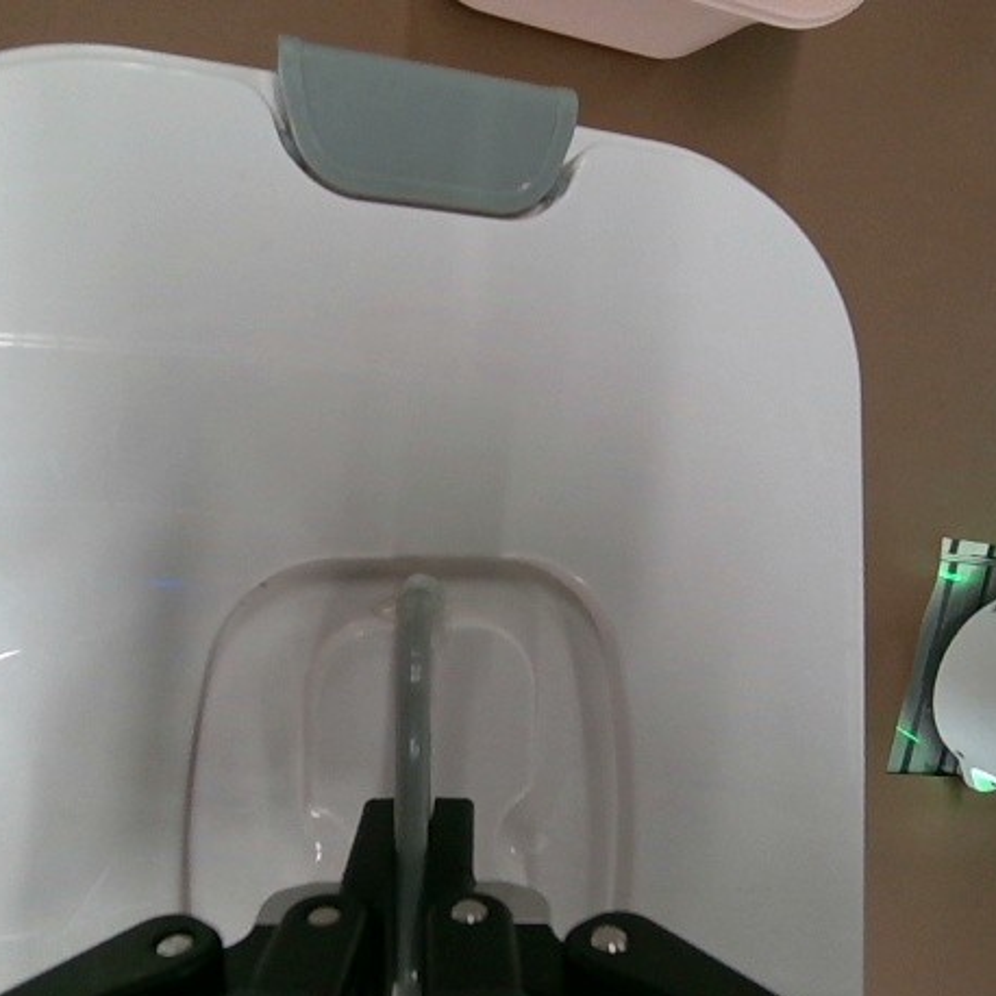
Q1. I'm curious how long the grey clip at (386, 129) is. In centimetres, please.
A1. 6.2 centimetres

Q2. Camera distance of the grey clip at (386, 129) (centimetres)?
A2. 18.6 centimetres

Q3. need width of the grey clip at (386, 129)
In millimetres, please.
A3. 29 millimetres

